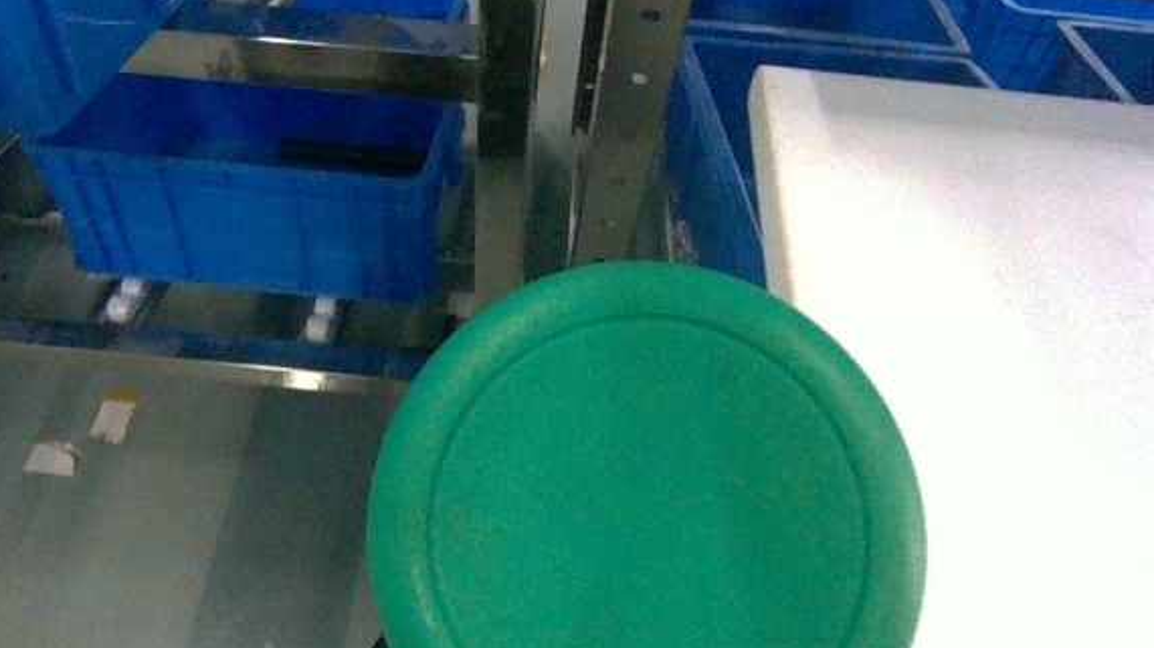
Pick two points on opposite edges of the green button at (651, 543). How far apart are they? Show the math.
Physical size: about 4.5 cm
Edges: (368, 543), (924, 543)
Size in the image = 924 - 368 = 556 px
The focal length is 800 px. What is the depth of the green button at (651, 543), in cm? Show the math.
Distance from the camera = focal length * physical size / size in the image = 800 * 4.5 / 556 = 6.5 cm
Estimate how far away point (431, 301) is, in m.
0.926
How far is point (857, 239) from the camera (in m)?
0.363
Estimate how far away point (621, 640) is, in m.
0.064
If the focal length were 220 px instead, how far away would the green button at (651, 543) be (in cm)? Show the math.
Distance from the camera = focal length * physical size / size in the image = 220 * 4.5 / 556 = 1.8 cm
